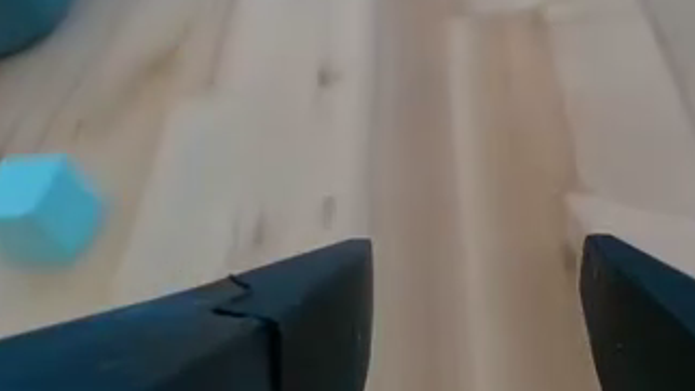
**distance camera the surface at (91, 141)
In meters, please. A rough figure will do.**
About 0.33 metres.

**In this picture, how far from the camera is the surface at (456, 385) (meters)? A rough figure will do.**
About 0.21 metres.

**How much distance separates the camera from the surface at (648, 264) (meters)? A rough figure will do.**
About 0.09 metres.

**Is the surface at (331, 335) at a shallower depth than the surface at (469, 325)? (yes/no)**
Yes.

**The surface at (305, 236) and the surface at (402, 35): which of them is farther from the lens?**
The surface at (402, 35).

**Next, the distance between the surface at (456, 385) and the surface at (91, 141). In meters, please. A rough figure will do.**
About 0.20 metres.

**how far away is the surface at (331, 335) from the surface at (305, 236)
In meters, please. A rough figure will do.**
About 0.18 metres.

